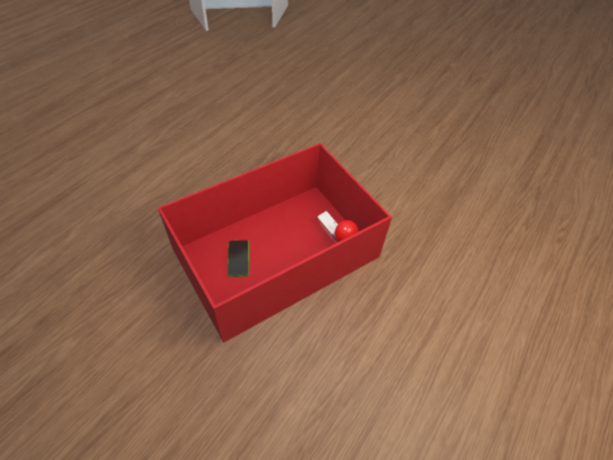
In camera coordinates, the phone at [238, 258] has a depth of one hundred forty-three centimetres.
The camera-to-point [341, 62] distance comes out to two hundred twenty-three centimetres.
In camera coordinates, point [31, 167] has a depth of one hundred sixty-seven centimetres.
